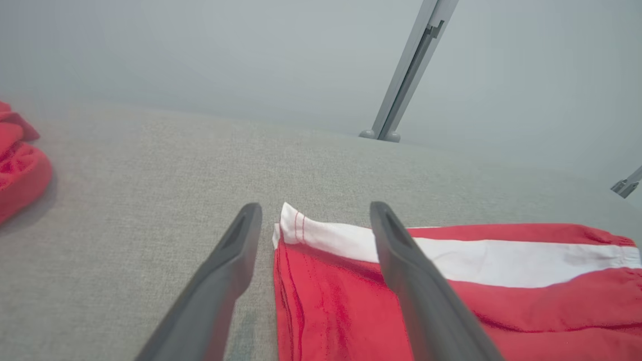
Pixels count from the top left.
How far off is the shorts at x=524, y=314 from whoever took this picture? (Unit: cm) About 17.6 centimeters.
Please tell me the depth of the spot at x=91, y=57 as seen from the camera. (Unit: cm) About 51.2 centimeters.
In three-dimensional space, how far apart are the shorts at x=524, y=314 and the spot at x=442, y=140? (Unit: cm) Just about 65.9 centimeters.
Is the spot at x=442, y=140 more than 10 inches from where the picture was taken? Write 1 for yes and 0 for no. 1
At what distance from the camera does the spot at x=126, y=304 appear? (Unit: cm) Somewhere near 14.8 centimeters.
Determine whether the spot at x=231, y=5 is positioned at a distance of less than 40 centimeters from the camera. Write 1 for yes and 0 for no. 0
